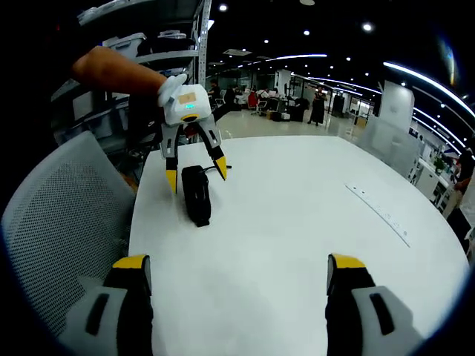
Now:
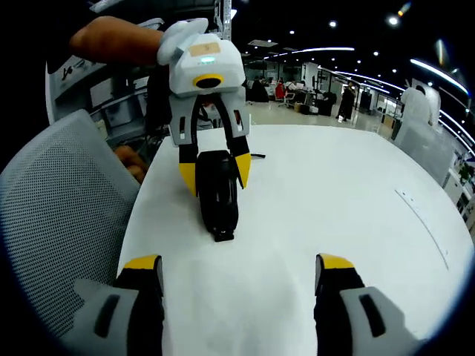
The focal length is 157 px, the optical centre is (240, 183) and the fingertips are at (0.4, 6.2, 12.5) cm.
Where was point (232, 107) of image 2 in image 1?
[207, 128]
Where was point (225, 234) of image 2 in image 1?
[203, 221]
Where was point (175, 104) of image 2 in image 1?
[165, 130]
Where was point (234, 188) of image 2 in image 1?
[206, 190]
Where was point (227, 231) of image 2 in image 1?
[204, 219]
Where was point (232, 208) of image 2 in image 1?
[207, 201]
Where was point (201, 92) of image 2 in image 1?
[185, 123]
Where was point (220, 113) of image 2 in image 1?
[199, 133]
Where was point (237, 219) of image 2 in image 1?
[210, 209]
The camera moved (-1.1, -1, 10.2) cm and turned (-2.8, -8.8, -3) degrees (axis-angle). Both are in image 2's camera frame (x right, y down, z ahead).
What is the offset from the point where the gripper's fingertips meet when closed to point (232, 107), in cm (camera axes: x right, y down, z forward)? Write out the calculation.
Match in image 1: (207, 128)
Lens distortion: too large to triangulate
Estimated depth ≈ 16.9 cm
Right of the camera ≈ -0.9 cm
Down from the camera ≈ -9.0 cm
From the fingertips = (right, down, depth) - fingertips = (-0.9, -9.0, 16.9) - (0.4, 6.2, 12.5) = (-1.3, -15.2, 4.4) cm
Between the fingers? no
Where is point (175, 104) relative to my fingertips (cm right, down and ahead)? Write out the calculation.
Match in image 1: (165, 130)
Lens distortion: too large to triangulate
Estimated depth ≈ 15.2 cm
Right of the camera ≈ -7.4 cm
Down from the camera ≈ -9.0 cm
From the fingertips = (right, down, depth) - fingertips = (-7.4, -9.0, 15.2) - (0.4, 6.2, 12.5) = (-7.8, -15.2, 2.7) cm
Between the fingers? no
